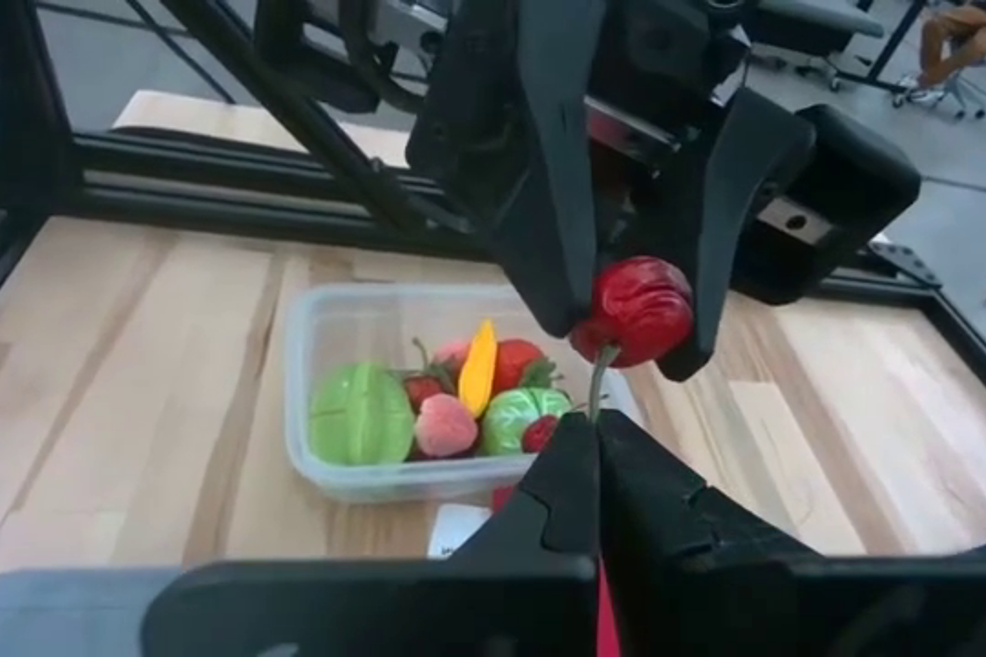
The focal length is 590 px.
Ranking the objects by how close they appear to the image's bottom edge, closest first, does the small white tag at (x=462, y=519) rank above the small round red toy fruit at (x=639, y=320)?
yes
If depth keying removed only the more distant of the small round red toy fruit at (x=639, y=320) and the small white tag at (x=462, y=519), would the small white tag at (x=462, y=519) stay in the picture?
no
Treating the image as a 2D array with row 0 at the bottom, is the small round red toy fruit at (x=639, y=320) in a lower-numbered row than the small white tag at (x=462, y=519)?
no
